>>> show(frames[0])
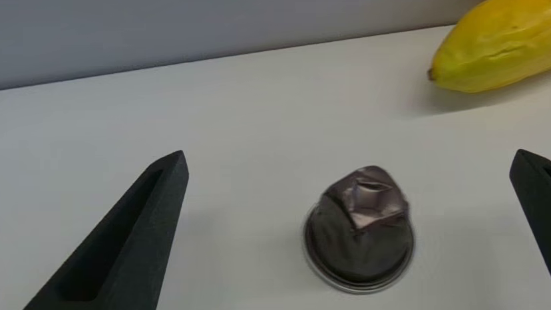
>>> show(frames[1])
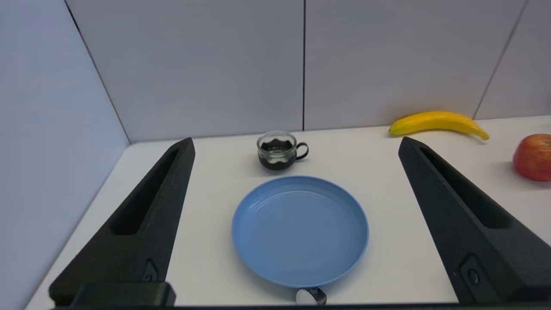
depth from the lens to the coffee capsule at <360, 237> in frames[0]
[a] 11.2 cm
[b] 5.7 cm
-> a
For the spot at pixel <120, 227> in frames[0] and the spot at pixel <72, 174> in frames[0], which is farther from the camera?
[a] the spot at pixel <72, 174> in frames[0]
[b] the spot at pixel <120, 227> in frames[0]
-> a
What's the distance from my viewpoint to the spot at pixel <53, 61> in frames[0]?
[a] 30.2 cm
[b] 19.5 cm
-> b
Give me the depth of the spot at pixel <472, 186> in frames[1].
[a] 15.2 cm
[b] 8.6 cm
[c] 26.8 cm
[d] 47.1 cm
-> b
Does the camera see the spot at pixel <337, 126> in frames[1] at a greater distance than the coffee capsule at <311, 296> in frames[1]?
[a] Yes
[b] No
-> a
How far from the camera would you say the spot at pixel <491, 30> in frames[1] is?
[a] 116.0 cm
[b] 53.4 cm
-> b
